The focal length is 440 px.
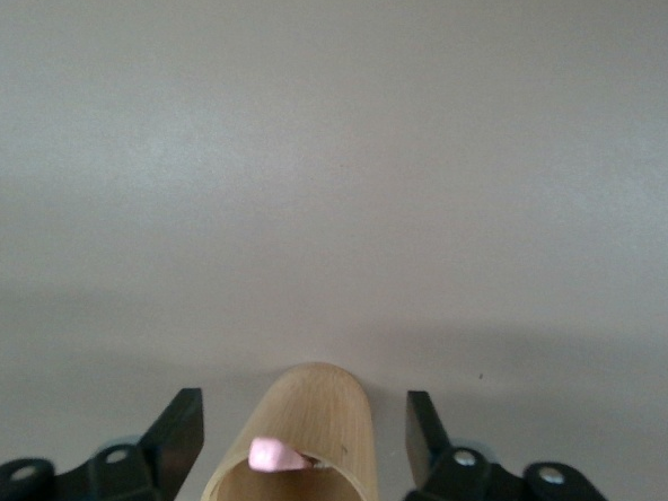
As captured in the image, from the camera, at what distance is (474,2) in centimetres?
30.1

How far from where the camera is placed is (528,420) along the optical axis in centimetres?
31.2

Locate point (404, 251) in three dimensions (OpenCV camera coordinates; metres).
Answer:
(0.050, 0.000, 0.311)

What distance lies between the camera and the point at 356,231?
0.313 meters

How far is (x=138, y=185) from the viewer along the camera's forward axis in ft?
1.050

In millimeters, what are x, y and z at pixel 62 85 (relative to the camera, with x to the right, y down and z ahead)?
(-200, -122, 320)

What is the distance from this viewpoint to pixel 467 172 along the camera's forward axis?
0.307 m

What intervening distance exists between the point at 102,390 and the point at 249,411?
114 millimetres

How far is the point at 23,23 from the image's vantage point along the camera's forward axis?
0.319m

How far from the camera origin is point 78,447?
33.1 centimetres

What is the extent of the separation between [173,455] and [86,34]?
1.048 ft

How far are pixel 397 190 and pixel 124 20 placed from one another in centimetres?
23.4

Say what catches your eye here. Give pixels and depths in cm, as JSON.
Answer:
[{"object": "thin pale pink chopstick", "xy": [274, 456], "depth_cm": 11.8}]

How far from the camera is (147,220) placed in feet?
1.052

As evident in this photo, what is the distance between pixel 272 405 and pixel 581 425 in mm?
224
